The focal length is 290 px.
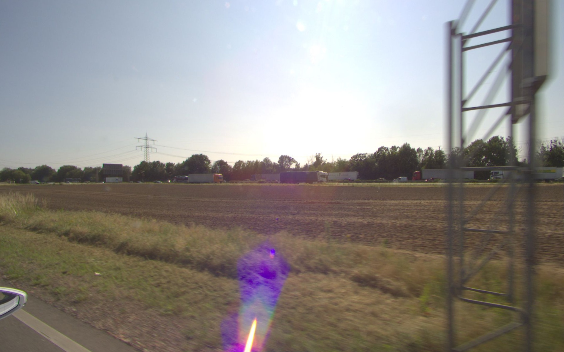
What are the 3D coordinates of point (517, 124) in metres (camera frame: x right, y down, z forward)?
(2.68, -0.62, 3.28)

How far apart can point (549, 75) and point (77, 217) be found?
42.5 ft

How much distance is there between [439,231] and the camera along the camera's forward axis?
31.1 ft

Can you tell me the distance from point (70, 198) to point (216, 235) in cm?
3489

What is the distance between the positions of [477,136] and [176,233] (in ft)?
23.6

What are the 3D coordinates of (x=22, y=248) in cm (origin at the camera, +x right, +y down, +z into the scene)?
(-616, 152, 684)

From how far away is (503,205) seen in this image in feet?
58.3

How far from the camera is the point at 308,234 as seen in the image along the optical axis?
9.65 meters

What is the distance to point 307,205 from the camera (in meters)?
20.9

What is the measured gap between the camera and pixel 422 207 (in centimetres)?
1650

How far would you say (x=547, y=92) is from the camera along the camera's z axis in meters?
2.09

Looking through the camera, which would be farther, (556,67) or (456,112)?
(456,112)

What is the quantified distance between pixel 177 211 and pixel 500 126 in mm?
19007

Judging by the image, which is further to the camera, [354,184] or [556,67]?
[354,184]

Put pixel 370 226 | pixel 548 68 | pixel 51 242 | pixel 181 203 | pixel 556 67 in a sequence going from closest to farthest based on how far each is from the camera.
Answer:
pixel 556 67, pixel 548 68, pixel 51 242, pixel 370 226, pixel 181 203

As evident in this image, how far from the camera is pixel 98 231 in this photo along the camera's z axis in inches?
311

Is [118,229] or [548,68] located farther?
[118,229]

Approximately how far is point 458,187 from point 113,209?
24.6 meters

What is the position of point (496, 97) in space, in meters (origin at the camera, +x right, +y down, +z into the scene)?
(1.56, -0.59, 2.10)

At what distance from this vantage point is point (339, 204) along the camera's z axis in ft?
71.2

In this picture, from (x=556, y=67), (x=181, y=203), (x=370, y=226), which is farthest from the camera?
(x=181, y=203)

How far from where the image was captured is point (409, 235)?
9.22m

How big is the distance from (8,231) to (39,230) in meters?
0.80
